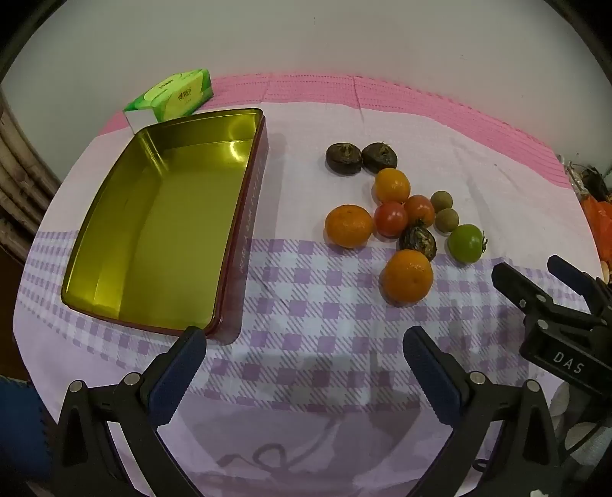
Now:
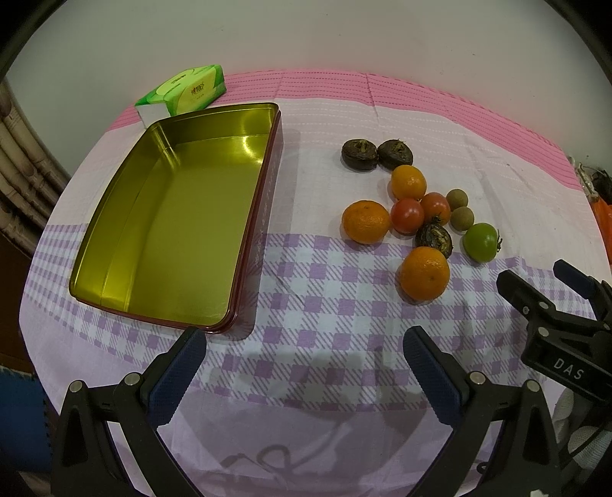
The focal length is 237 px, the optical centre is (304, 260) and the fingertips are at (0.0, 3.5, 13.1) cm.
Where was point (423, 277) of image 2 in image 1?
[407, 280]
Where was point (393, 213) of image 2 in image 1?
[377, 216]
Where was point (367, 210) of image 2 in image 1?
[350, 214]
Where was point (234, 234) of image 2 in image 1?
[220, 239]
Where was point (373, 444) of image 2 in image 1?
[362, 444]
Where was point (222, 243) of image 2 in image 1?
[208, 248]
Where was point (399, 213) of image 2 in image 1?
[382, 216]
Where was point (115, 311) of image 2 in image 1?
[106, 318]
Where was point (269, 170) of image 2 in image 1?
[253, 175]
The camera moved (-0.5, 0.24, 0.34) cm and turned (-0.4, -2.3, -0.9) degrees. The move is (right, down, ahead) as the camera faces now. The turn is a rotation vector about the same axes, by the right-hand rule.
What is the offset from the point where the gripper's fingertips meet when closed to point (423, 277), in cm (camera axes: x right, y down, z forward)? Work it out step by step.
Same point in image 1: (407, 280)
Lens distortion: small
With the camera's turn undone = (407, 280) rotated by (0.4, 2.3, 0.9) degrees = (418, 280)
Disparity in x = 418 - 423 = -5 px, too small to triangulate
Depth ≈ 15.2 cm
Right of the camera ≈ 8.5 cm
Down from the camera ≈ 1.2 cm
From the fingertips = (right, down, depth) - fingertips = (8.5, 1.2, 15.2) - (0.0, 3.5, 13.1) = (8.5, -2.3, 2.1) cm
Would the fingertips close on that exact spot? no
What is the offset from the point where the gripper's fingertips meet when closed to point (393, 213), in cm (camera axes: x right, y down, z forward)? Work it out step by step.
Same point in image 1: (377, 216)
Lens distortion: small
With the camera's turn undone = (377, 216) rotated by (0.4, 2.3, 0.9) degrees = (388, 215)
Disparity in x = 388 - 393 = -5 px, too small to triangulate
Depth ≈ 18.7 cm
Right of the camera ≈ 7.6 cm
Down from the camera ≈ -4.0 cm
From the fingertips = (right, down, depth) - fingertips = (7.6, -4.0, 18.7) - (0.0, 3.5, 13.1) = (7.6, -7.5, 5.6) cm
Would the fingertips close on that exact spot? no
